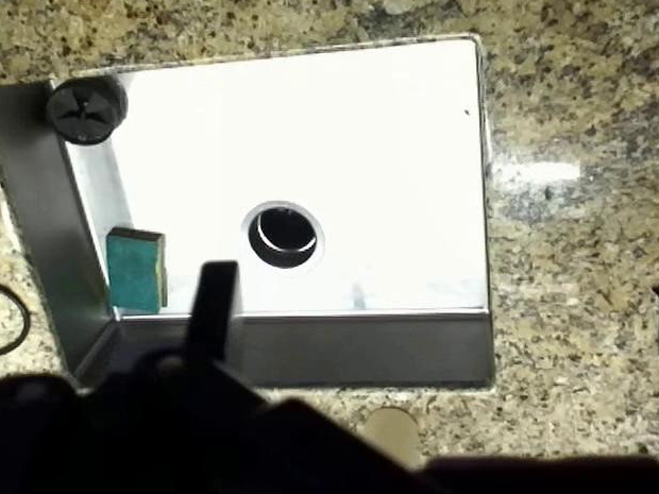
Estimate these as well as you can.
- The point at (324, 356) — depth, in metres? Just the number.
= 0.98
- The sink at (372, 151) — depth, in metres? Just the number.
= 0.94
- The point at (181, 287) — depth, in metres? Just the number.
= 1.07
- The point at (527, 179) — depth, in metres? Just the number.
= 0.76
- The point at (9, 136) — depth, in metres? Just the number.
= 0.87
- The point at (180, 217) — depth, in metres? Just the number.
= 1.03
